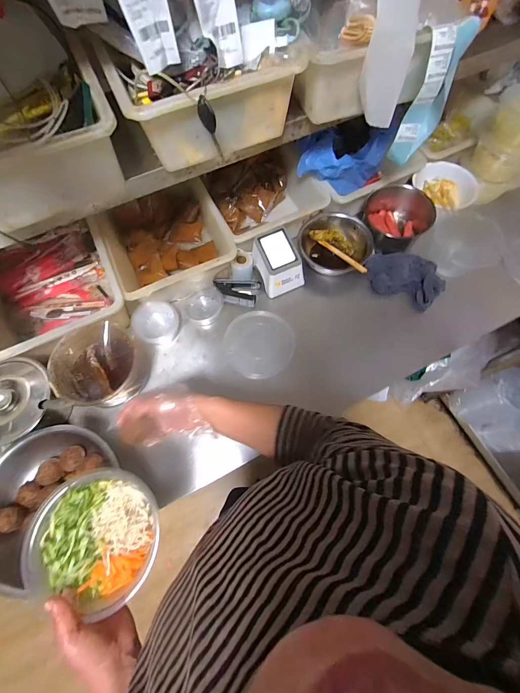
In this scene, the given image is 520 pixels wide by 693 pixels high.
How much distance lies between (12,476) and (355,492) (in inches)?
25.74

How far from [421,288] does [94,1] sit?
737 millimetres

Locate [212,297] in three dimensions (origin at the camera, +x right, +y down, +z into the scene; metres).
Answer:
(-0.120, -0.123, 0.730)

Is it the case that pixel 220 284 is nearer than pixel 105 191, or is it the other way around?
pixel 105 191

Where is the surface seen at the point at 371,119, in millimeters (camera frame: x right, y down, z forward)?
(200, -407, 519)

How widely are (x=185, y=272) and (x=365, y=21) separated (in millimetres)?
494

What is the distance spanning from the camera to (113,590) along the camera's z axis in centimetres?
38.0

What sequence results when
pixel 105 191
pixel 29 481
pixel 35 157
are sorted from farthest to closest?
pixel 29 481 > pixel 105 191 > pixel 35 157

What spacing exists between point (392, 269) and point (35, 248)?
3.009ft

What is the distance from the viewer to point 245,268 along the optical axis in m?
0.737

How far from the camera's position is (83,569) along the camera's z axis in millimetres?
371

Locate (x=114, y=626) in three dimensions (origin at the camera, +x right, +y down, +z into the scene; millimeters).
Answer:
(-182, 350, 362)

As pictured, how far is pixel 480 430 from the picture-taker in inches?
45.59

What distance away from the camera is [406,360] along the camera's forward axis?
93.1cm

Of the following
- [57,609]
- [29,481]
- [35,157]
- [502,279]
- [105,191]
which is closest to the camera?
[57,609]

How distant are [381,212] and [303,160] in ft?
0.904

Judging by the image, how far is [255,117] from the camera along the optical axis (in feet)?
1.549

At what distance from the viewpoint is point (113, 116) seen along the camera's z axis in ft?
1.264

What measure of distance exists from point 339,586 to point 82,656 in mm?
335

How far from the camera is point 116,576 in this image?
37.1 centimetres

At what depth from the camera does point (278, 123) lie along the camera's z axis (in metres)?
0.506

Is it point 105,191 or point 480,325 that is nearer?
point 105,191

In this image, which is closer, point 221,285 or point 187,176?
point 187,176
